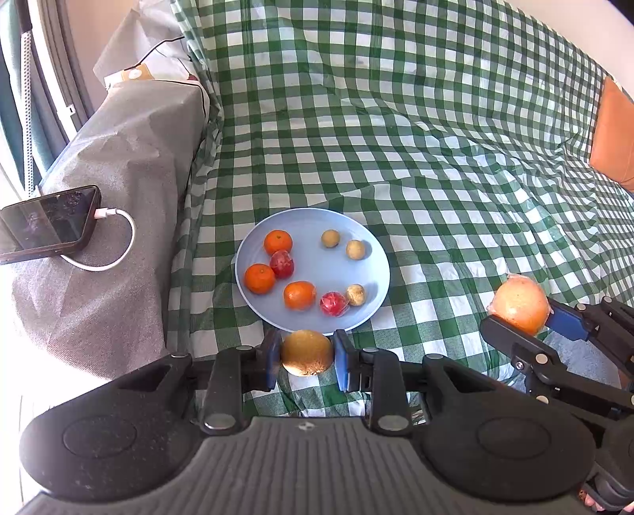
Q: Which way would a fan aimed from the small yellow fruit seen at column 355, row 249 at the large orange fruit seen at column 258, row 276 push the air, left or right as seen by the camera?
A: left
Q: Suppose the image is rotated 180 degrees. Which of the brown-yellow round fruit seen at column 307, row 353 or the small yellow fruit seen at column 355, row 249 would end up nearer the bottom edge?
A: the small yellow fruit
Q: For someone standing behind the camera and looking the same way, is the green checked cloth seen at column 441, row 124 to their right or left?
A: right
